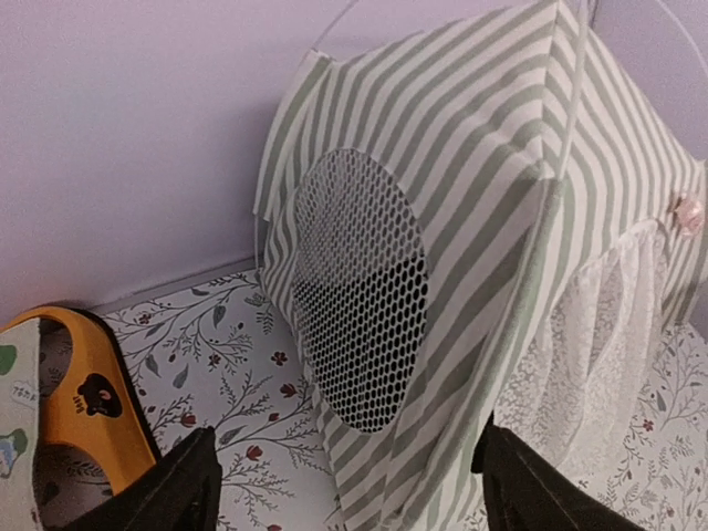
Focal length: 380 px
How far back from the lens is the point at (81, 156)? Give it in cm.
30.8 cm
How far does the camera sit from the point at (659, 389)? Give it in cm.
36.9 cm
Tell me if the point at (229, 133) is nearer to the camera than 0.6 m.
yes
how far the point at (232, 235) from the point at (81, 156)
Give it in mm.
220 mm
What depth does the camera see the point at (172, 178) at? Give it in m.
0.382 m
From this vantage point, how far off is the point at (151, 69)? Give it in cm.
29.5 cm
